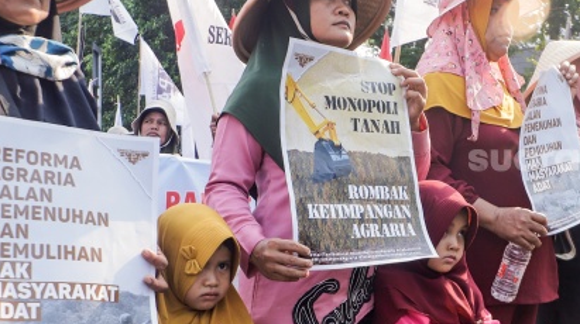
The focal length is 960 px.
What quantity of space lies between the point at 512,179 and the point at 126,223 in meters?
1.74

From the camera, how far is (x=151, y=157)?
7.33ft

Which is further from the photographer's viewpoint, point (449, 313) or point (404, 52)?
point (404, 52)

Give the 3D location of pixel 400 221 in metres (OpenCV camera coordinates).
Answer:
(0.31, 0.17, 2.71)

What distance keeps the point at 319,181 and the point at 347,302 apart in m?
0.43

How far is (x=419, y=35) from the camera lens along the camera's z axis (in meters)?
4.45

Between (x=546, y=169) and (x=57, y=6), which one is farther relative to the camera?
(x=546, y=169)

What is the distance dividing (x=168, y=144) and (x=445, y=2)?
11.8ft

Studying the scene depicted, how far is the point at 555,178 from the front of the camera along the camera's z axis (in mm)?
3315

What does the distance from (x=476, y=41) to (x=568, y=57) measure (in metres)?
0.50

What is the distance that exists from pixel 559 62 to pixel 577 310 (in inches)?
40.4

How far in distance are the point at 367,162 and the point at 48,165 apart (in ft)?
3.22

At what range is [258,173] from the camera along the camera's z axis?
2812mm

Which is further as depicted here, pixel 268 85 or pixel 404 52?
pixel 404 52

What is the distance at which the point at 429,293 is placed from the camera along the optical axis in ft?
9.67

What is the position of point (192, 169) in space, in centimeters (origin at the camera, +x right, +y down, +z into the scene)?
(-58, 5, 564)

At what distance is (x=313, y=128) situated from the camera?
8.60 feet

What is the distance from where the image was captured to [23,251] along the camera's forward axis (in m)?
1.94

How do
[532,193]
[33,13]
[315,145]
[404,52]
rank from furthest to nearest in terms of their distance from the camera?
1. [404,52]
2. [532,193]
3. [315,145]
4. [33,13]

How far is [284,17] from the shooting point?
291 centimetres

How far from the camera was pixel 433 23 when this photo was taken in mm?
3647

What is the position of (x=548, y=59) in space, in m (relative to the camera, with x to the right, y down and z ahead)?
(1.04, -0.41, 3.91)

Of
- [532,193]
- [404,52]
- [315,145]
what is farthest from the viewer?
[404,52]
